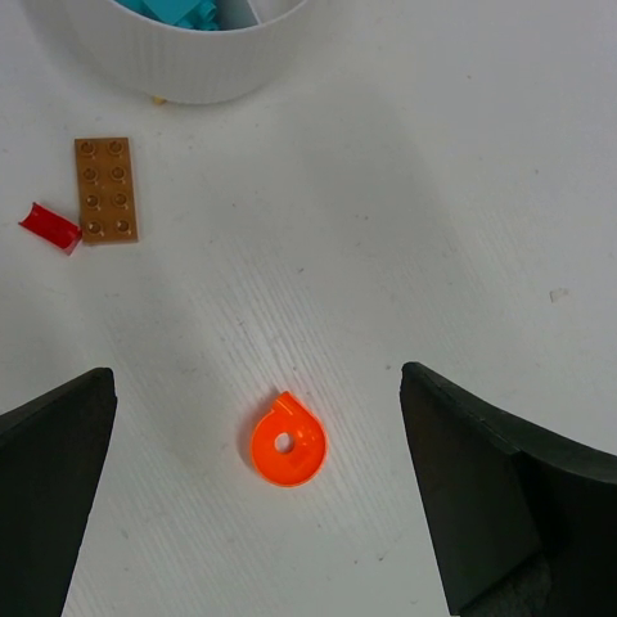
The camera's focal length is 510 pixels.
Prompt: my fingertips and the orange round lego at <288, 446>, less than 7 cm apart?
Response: No.

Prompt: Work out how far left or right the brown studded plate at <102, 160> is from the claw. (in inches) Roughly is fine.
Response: Probably 4 in left.

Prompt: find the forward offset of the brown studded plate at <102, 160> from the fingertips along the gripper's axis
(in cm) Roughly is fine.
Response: 18 cm in the pointing direction.

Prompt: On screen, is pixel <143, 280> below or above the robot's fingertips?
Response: In the photo, pixel <143, 280> is above the robot's fingertips.

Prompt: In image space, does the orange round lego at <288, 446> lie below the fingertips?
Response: Yes.

